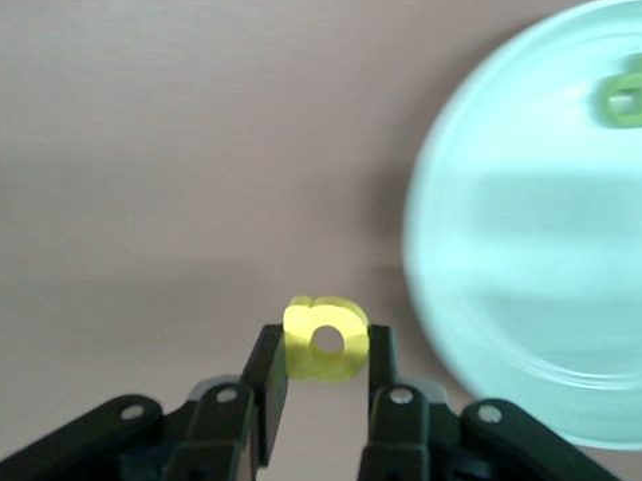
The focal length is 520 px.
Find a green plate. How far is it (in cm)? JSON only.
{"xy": [597, 215], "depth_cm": 23.7}
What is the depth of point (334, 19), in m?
0.23
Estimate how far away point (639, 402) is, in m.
0.24
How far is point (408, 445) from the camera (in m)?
0.10
